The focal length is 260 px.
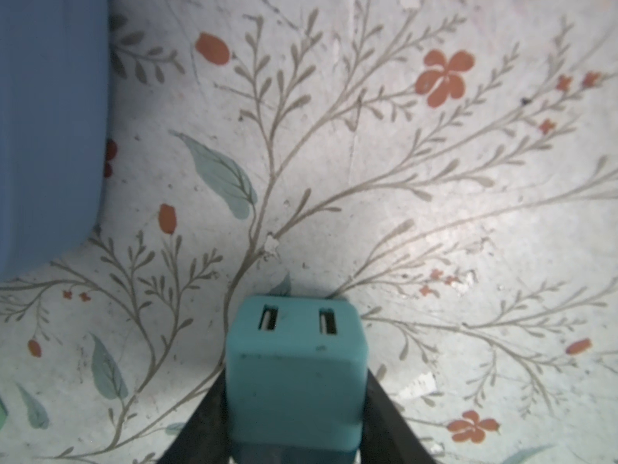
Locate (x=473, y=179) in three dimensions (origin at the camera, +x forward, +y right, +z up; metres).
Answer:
(0.080, 0.049, 0.015)

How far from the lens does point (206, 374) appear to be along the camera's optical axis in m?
0.103

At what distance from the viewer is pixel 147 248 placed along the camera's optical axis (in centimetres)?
8.7

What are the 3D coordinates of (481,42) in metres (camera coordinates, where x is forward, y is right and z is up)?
(0.070, 0.044, 0.046)

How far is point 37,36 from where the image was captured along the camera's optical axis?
50mm

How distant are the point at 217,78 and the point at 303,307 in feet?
0.226

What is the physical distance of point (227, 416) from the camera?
78mm

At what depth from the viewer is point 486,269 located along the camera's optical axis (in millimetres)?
89

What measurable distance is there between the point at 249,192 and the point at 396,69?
0.052 metres

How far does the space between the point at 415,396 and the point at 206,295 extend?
0.089 meters

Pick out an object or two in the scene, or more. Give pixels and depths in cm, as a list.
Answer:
- teal plug [296,362]: 6.9 cm
- blue cube socket [3,140]: 5.1 cm

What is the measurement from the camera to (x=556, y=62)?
0.233 ft

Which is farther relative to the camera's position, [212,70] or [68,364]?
[68,364]

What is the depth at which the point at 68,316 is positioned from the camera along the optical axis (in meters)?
0.095

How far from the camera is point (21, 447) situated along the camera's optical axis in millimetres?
118

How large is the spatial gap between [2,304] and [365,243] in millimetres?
139

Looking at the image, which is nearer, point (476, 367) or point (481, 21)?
point (481, 21)
